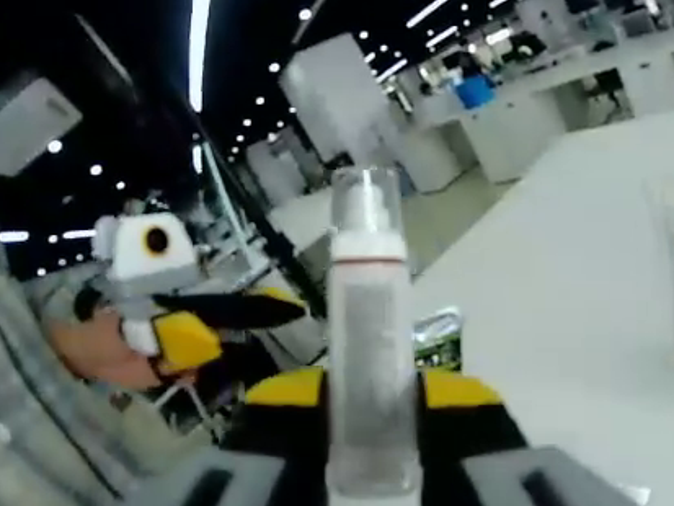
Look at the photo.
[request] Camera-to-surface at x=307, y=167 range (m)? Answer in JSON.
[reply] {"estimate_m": 5.52}
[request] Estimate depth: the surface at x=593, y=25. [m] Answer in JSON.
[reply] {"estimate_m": 3.20}
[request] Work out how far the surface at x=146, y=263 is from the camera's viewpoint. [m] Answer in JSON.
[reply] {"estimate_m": 0.23}
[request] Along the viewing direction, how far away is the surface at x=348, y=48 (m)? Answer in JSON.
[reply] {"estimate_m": 4.40}
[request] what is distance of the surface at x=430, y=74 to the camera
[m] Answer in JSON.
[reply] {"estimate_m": 4.95}
